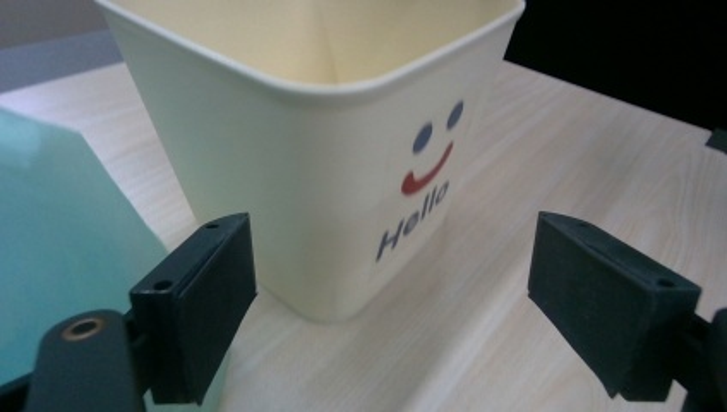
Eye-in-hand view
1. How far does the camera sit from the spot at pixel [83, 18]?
132.5 cm
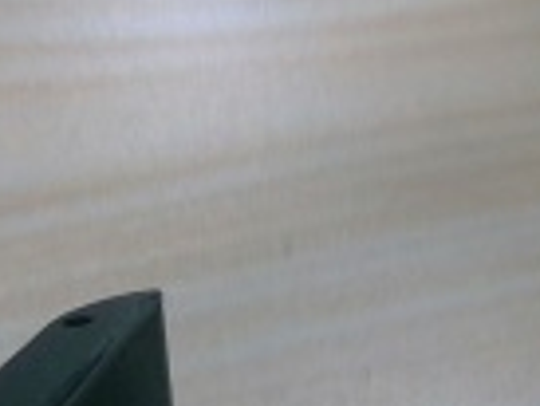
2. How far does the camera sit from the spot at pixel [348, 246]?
13.4 cm
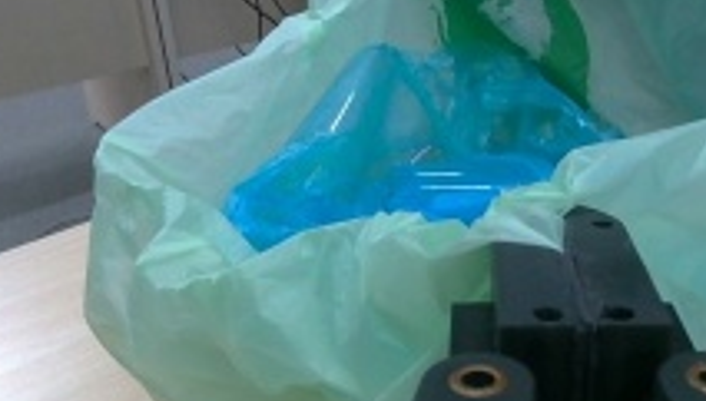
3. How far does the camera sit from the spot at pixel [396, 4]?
24.1 cm
